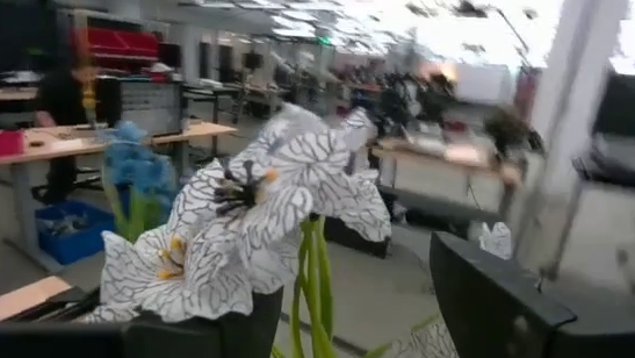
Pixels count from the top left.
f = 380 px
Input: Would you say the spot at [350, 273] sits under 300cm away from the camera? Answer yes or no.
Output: yes
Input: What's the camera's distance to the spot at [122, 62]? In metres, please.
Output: 4.512m, roughly.
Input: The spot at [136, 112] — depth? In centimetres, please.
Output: Around 255.4cm.
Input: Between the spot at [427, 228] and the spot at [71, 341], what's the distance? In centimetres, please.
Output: About 286.6cm apart.
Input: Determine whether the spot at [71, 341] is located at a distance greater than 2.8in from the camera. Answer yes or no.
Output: no
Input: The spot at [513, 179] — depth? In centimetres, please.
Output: Roughly 229.3cm from the viewpoint.
